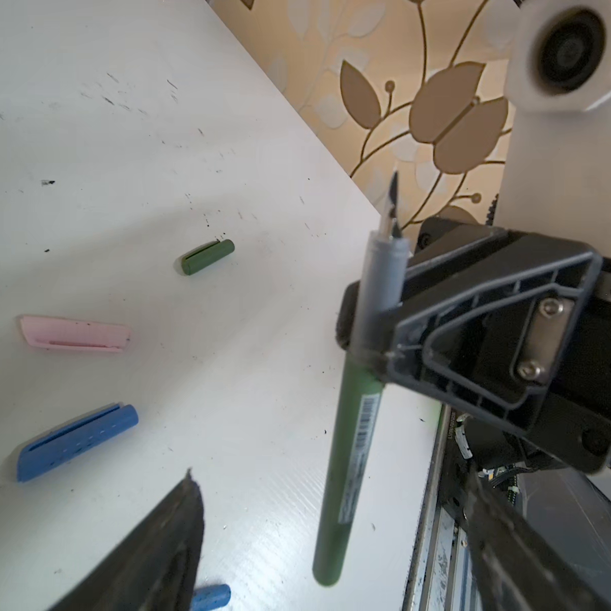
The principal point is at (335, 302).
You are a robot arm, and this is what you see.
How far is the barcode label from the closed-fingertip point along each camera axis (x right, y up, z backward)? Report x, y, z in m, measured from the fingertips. (0.007, 0.013, -0.002)
